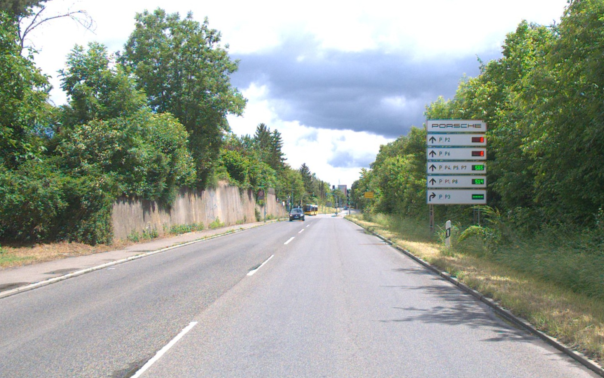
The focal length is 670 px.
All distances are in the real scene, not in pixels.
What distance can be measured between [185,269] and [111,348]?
9471mm

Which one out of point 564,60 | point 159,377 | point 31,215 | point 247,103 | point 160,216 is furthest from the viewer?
point 247,103

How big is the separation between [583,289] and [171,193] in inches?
1013

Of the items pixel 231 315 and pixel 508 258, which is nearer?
pixel 231 315

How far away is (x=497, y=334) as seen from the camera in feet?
26.8

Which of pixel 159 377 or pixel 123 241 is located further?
pixel 123 241

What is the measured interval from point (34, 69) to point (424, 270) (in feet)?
48.1

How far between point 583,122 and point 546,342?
1012 centimetres

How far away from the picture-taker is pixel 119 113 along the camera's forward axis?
25787mm

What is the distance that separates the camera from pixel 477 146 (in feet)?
91.7

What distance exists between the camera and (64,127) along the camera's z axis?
26291 mm

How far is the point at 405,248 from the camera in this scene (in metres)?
23.9

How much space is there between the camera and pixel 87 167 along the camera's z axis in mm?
24034

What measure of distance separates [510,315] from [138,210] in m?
22.8

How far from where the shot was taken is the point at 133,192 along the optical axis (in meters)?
28.5

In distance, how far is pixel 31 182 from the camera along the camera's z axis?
22.2 metres

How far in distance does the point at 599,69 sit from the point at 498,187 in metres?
10.3

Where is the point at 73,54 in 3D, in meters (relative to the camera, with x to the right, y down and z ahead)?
(-8.73, -4.90, 26.60)

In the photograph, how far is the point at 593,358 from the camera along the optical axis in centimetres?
649

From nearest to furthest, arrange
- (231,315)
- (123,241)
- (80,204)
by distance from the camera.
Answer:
(231,315), (80,204), (123,241)

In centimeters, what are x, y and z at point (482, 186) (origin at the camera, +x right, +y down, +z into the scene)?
(751, -10, 2767)

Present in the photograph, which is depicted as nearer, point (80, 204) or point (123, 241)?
point (80, 204)

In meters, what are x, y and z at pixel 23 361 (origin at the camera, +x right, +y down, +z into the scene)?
(-2.98, 1.76, 7.41)
